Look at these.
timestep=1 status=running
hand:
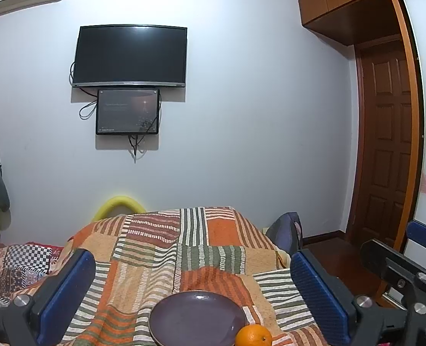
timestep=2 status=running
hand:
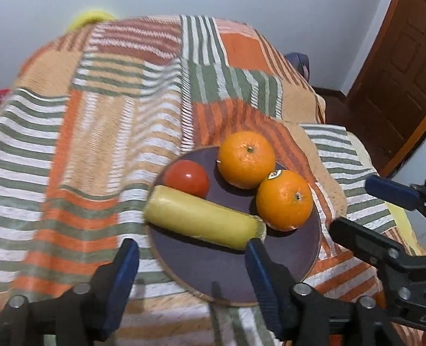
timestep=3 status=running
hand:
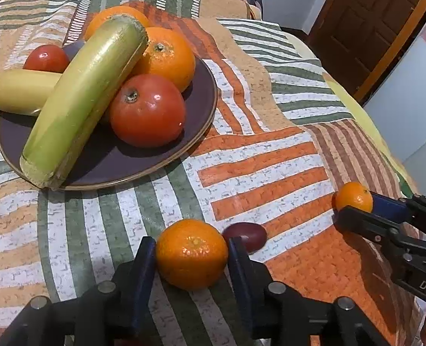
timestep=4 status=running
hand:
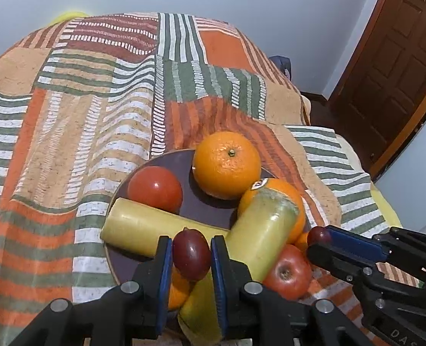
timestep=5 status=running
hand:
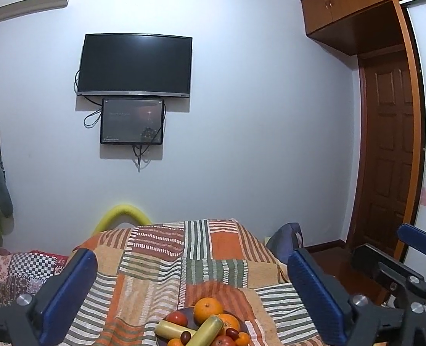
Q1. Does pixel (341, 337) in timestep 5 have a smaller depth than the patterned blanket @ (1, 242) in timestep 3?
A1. Yep.

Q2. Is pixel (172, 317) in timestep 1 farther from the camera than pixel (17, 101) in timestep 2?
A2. Yep.

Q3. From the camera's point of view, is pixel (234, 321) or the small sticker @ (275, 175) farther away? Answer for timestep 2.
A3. The small sticker @ (275, 175).

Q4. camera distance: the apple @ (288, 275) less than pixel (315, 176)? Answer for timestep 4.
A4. Yep.

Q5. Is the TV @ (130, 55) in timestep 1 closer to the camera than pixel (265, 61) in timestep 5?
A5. Yep.

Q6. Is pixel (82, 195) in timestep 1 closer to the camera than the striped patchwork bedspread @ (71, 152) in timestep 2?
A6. Nope.

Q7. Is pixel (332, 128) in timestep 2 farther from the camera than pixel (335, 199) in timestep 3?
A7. Yep.

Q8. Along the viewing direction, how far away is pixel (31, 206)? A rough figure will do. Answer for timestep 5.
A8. Approx. 4 ft.

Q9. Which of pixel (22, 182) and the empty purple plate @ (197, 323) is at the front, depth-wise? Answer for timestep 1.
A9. The empty purple plate @ (197, 323).

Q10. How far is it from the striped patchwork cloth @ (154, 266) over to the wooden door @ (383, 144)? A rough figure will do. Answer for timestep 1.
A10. Approx. 7 ft.

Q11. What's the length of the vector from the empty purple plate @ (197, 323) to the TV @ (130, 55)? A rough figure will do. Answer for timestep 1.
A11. Approx. 5 ft.

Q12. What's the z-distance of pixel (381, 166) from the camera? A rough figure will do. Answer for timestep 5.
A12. Approx. 6 ft.

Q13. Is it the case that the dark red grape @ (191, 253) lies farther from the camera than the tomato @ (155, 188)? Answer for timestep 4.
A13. Nope.

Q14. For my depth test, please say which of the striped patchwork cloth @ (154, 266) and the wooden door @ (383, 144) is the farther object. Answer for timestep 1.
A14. The wooden door.

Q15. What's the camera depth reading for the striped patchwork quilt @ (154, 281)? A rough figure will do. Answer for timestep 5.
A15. Approx. 2 ft.

